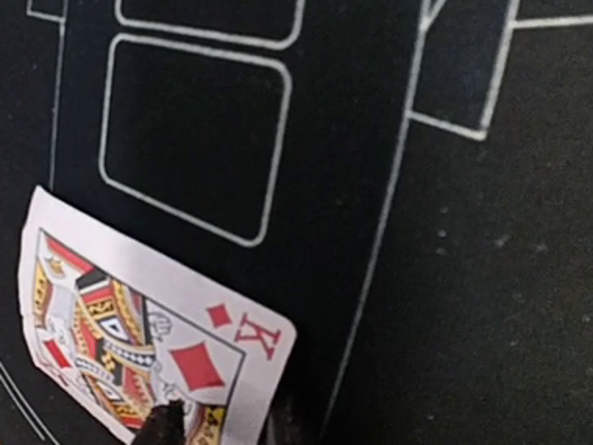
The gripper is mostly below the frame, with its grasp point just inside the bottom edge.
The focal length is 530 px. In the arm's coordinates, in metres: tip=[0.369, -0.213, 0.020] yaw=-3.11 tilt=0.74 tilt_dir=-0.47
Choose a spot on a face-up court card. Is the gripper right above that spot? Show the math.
Face-up court card: pixel (130, 330)
Going straight down, the gripper lands at: (239, 418)
Gap right in the image ~ -0.032 m
Gap up in the image ~ 0.011 m
Image right, in the arm's axes = (cos(yaw), sin(yaw)) = (cos(-3.11), sin(-3.11)) = (-1.000, -0.032)
Image up, in the arm's axes = (-sin(yaw), cos(yaw)) = (0.032, -1.000)
Move = gap right * image right + gap up * image up = -0.032 * (-1.000, -0.032) + 0.011 * (0.032, -1.000) = (0.032, -0.010) m
Goal = tip + move = (0.369, -0.213) + (0.032, -0.010) = (0.401, -0.223) m
Distance to move = sqrt(0.032**2 + (-0.010)**2) = 0.034 m
Lined up (within 0.02 m)? 0.034 >= 0.02, so no
